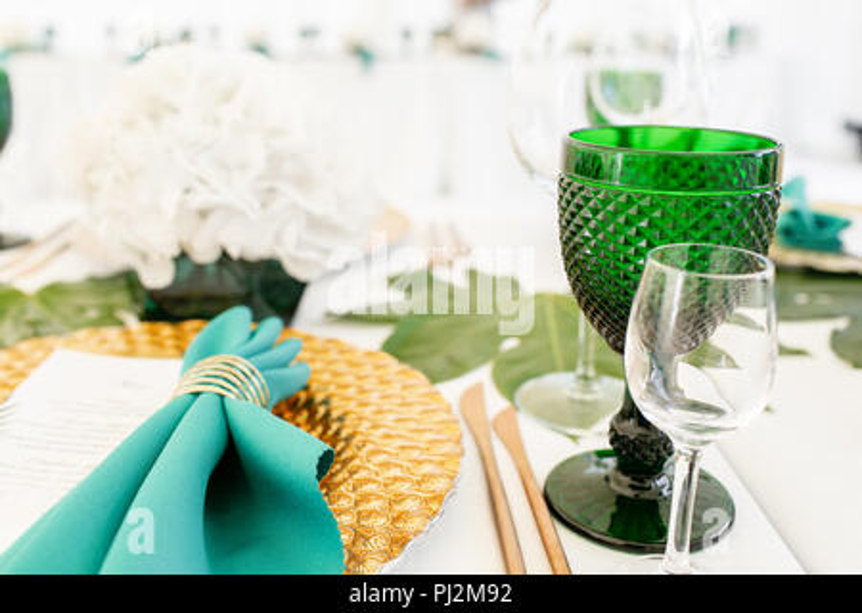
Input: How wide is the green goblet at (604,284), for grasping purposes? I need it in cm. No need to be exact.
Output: 9 cm.
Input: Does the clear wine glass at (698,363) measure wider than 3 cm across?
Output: Yep.
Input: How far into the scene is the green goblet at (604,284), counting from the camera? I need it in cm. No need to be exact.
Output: 50 cm.
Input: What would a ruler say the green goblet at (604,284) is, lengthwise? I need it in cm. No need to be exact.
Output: 18 cm.
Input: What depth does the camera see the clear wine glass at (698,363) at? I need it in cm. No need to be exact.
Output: 45 cm.
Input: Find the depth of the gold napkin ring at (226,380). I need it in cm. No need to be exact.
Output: 53 cm.
